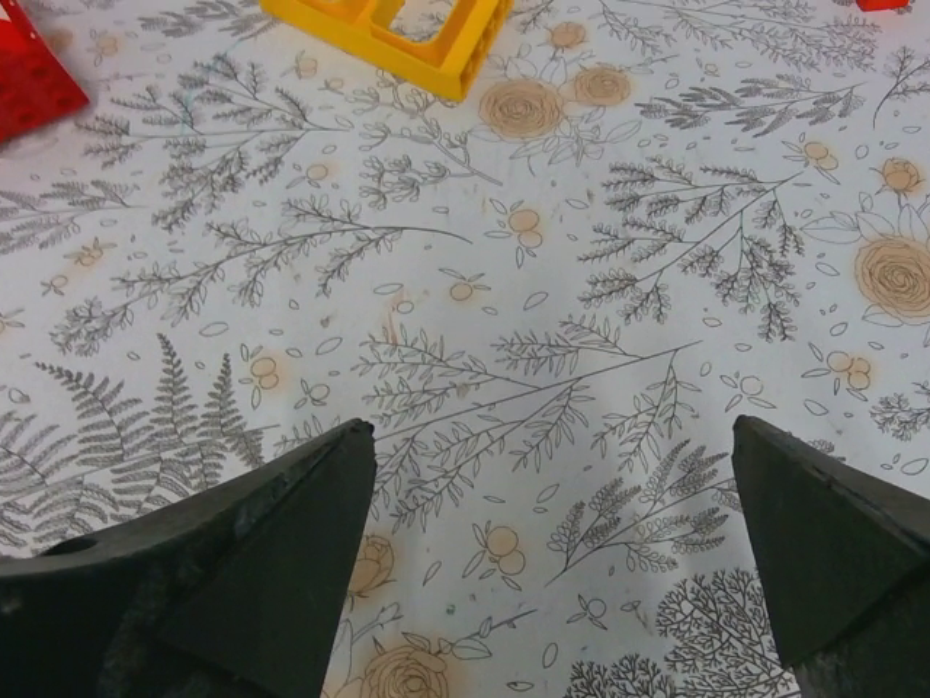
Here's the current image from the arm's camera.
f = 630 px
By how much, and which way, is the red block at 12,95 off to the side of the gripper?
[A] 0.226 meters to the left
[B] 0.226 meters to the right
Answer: A
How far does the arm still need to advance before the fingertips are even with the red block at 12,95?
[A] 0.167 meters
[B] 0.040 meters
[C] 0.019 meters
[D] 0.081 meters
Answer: A
